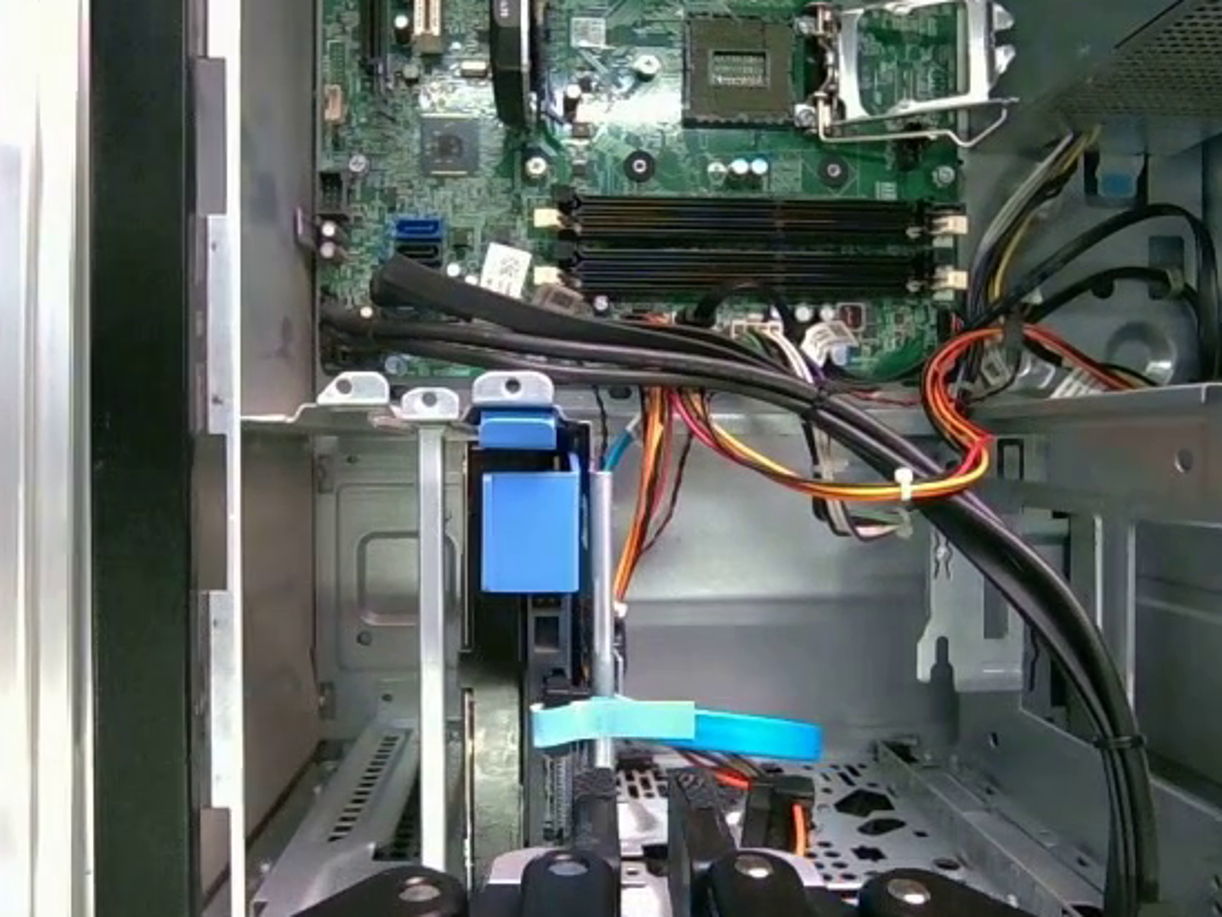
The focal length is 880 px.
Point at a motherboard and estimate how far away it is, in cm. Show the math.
Position in the image: (570, 123)
Edge pixels: (321, 134), (954, 146)
Apparent size = √((954 - 321)² + (146 - 134)²) = 633 px
Physical size ≈ 24.1 cm
Distance from the camera = focal length · physical size / apparent size = 880 · 24.1 / 633 = 33.5 cm
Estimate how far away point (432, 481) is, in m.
0.19
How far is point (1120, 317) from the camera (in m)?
0.35
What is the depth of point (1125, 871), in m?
0.21
